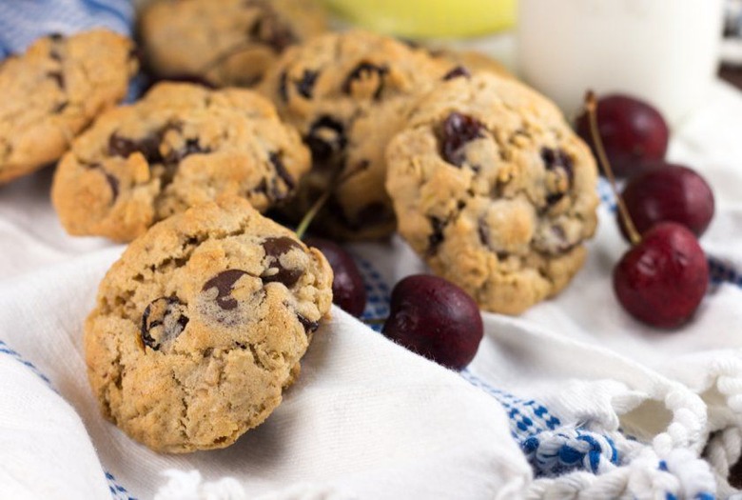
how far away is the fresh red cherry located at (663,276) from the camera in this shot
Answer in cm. ~36.0 cm
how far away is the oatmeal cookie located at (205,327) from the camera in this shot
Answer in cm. ~30.8 cm
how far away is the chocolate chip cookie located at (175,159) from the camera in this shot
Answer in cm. ~36.6 cm
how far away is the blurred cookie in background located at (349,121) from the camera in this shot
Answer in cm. ~39.0 cm
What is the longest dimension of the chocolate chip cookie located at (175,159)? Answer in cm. ~6.6 cm
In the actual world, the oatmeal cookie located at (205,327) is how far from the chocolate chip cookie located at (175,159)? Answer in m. ~0.072 m
